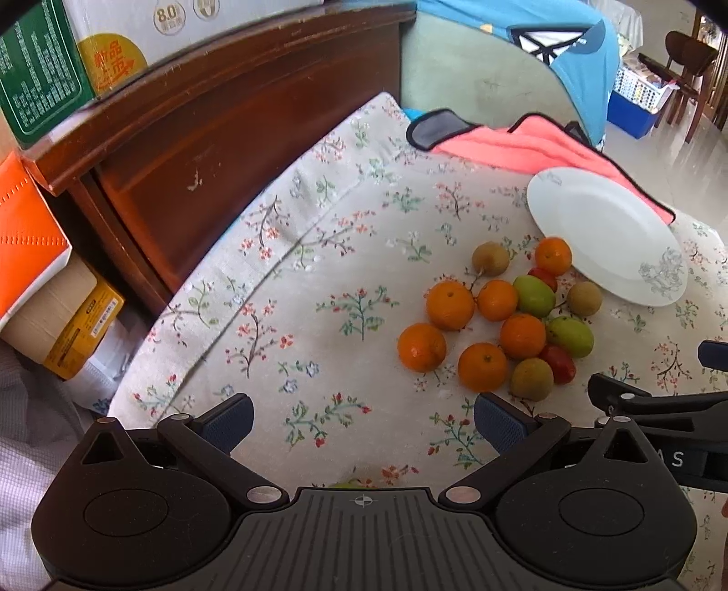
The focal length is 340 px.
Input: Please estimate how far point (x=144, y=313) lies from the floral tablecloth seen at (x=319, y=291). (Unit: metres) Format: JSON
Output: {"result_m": 0.333}
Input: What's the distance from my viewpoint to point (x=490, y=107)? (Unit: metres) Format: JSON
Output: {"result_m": 0.409}
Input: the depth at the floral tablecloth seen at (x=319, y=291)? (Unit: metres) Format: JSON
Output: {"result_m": 0.258}
